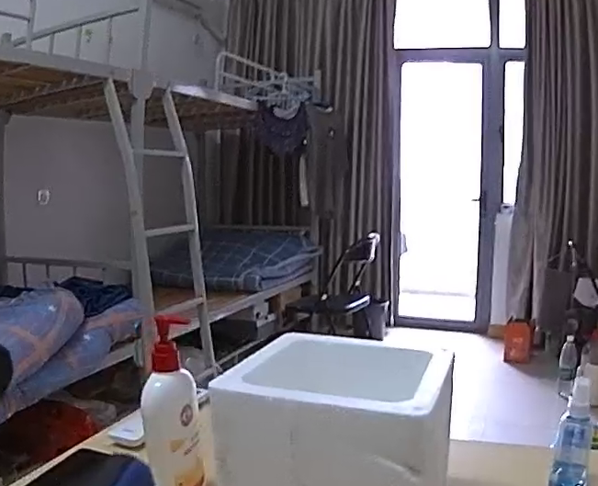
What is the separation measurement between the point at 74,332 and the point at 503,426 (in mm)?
1849

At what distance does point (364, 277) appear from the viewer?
3.675m

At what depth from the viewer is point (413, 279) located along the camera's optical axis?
407.6 cm

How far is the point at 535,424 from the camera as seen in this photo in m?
2.311

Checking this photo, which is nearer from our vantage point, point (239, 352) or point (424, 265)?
point (239, 352)

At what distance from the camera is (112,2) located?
126.44 inches

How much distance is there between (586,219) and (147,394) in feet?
11.467

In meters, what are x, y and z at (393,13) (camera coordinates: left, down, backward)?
(-0.635, -1.682, -3.823)

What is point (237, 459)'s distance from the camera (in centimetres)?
43.4

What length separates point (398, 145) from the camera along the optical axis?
393.8cm

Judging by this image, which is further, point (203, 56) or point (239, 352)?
point (203, 56)

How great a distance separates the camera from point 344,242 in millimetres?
4057

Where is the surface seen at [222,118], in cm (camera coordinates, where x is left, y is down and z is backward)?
(48.8, -77.6, -346.1)

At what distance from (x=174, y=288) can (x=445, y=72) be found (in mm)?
2424

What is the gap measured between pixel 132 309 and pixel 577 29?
3214 mm

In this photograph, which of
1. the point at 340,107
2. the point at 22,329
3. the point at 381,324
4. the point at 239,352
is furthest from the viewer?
the point at 340,107

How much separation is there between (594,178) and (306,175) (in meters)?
1.894

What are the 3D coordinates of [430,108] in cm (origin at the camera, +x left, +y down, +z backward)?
(-92.5, -98.3, -392.7)

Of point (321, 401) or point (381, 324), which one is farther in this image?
point (381, 324)

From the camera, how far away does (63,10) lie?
2.867 meters

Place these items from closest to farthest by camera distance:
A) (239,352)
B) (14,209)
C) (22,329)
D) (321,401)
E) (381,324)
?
(321,401) → (22,329) → (14,209) → (239,352) → (381,324)

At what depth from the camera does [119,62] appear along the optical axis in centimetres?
329.4

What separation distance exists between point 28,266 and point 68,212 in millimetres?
527
